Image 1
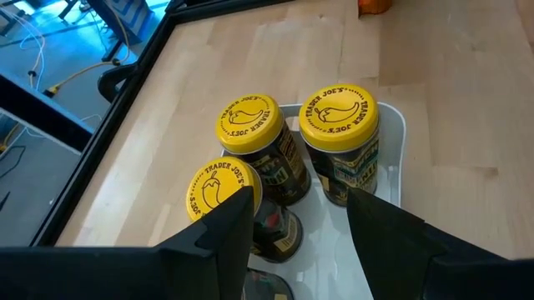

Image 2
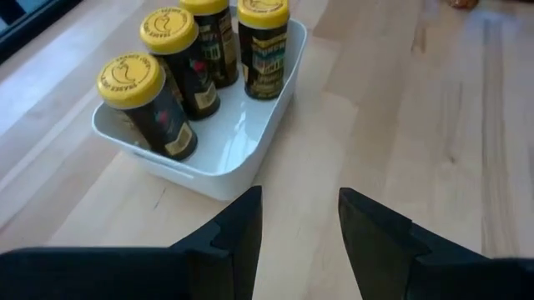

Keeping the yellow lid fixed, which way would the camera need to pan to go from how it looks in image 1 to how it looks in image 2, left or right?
right
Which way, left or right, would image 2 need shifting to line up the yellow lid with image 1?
right
